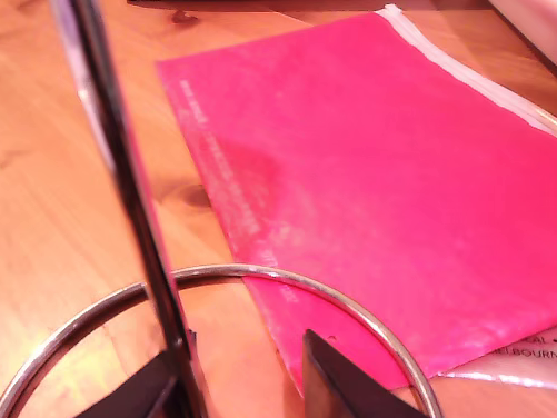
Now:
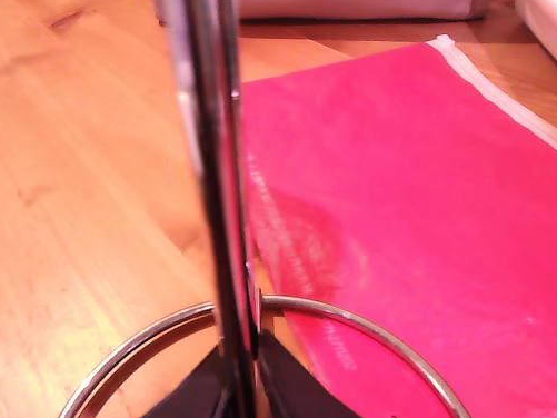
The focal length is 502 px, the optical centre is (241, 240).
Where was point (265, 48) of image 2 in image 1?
[232, 20]
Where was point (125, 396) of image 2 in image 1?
[109, 330]
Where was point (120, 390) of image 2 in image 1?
[104, 327]
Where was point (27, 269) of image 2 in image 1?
[4, 224]
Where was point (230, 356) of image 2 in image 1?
on the gripper
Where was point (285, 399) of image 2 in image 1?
on the gripper
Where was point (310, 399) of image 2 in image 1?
on the gripper
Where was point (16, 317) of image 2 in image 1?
out of view
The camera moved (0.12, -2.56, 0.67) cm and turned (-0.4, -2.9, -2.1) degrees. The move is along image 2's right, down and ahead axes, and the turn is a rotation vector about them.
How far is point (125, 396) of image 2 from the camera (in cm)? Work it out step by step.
Same point in image 1: (109, 330)
Lens distortion: small
With the camera's turn undone = (109, 330) rotated by (0.4, 2.9, 2.1) degrees = (133, 321)
Parallax in y = 321 - 396 = -75 px
Pixels from centre = 321 - 240 = 81 px
Depth = (focal length × move down - pixels from centre × move ahead) / parallax = (502 × (-2.56) - 81 × 0.67) / (-75) = (-1285.12 - 54.27) / (-75) = -1339.39 / (-75) = 17.9 cm
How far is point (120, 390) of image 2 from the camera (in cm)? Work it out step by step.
Same point in image 1: (104, 327)
Lens distortion: small
With the camera's turn undone = (104, 327) rotated by (0.4, 2.9, 2.1) degrees = (128, 318)
Parallax in y = 318 - 390 = -72 px
Pixels from centre = 318 - 240 = 78 px
Depth = (focal length × move down - pixels from centre × move ahead) / parallax = (502 × (-2.56) - 78 × 0.67) / (-72) = (-1285.12 - 52.26) / (-72) = -1337.38 / (-72) = 18.6 cm
